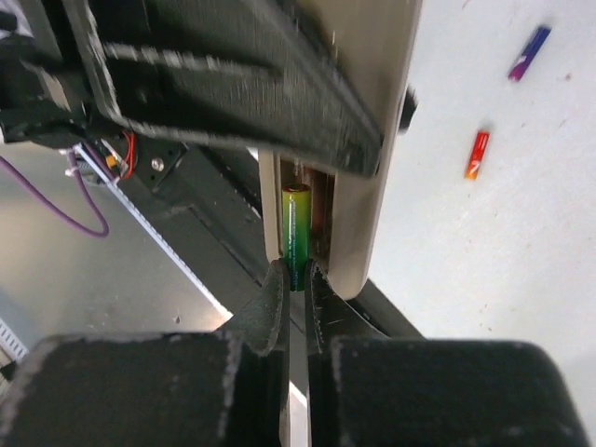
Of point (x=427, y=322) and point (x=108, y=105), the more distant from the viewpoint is point (x=427, y=322).
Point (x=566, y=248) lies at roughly 32.5 centimetres from the camera.
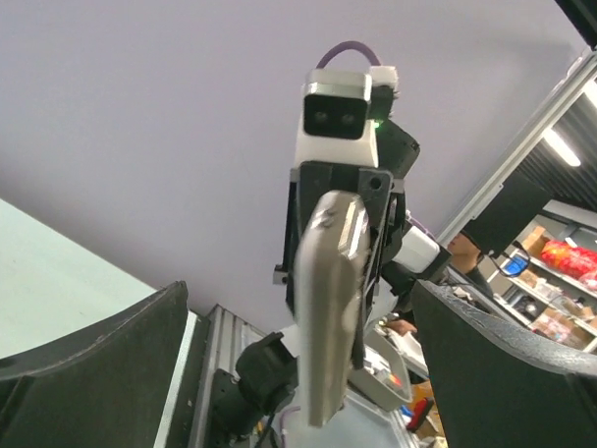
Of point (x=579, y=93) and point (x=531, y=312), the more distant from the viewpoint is point (x=531, y=312).
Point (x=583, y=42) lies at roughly 76.2 centimetres from the camera.
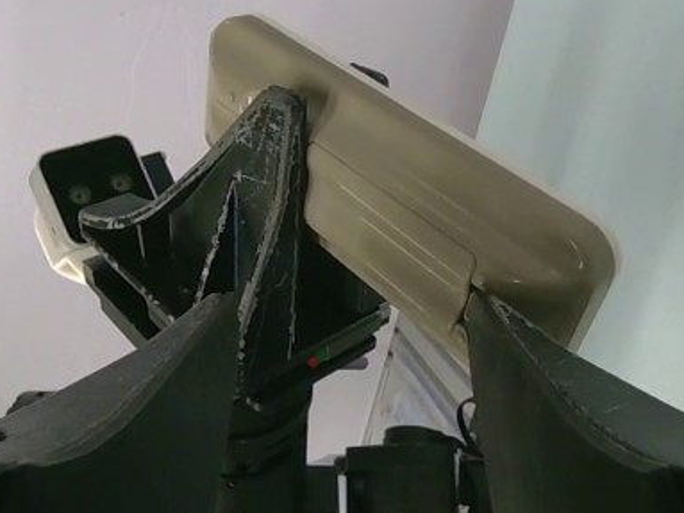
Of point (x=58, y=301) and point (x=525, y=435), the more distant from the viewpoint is point (x=58, y=301).
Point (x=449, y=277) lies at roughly 16.2 centimetres from the camera.
